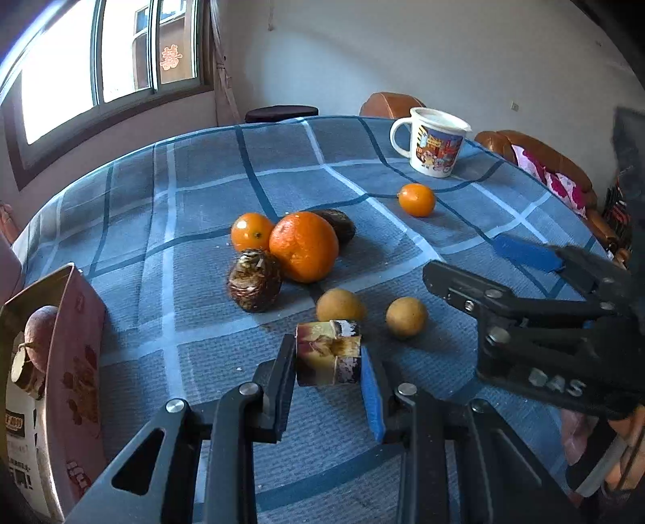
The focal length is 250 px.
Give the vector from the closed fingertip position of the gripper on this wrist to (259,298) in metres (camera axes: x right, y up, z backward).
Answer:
(-0.039, 0.023, -0.014)

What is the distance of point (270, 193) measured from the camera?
0.870 ft

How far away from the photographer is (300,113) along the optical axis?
1638 mm

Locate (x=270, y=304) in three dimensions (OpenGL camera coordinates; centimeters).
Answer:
(-3.6, -1.8, -16.0)

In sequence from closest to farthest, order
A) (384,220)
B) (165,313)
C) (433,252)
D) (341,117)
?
(165,313), (433,252), (384,220), (341,117)

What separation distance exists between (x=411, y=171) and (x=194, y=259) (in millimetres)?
331

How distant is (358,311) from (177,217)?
210mm

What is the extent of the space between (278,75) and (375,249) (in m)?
2.512

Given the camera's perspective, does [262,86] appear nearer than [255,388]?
No

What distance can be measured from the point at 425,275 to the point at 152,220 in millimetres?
273

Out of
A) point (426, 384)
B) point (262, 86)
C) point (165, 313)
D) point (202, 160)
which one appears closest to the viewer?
point (426, 384)

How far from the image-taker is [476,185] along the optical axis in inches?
12.55

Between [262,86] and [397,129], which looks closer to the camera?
[397,129]

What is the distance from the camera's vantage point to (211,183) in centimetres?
27.0

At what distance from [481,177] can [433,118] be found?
0.411 ft

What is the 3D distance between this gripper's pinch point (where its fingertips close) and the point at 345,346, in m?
0.025

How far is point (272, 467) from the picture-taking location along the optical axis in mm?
91

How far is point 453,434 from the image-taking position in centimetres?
6.1

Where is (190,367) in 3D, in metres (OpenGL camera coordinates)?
(-0.078, -0.052, -0.123)

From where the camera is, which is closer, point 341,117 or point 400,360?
point 400,360

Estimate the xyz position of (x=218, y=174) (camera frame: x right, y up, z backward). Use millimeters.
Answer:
(-136, 133, -278)

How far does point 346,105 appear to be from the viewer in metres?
1.979

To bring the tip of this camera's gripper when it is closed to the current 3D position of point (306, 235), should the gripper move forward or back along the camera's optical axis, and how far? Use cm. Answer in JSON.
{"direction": "forward", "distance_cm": 2.4}

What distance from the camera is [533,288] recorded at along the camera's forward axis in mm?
182

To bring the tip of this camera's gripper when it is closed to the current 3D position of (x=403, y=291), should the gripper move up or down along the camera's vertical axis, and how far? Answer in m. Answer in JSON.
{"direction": "up", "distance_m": 0.025}

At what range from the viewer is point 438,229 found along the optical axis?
0.234 meters
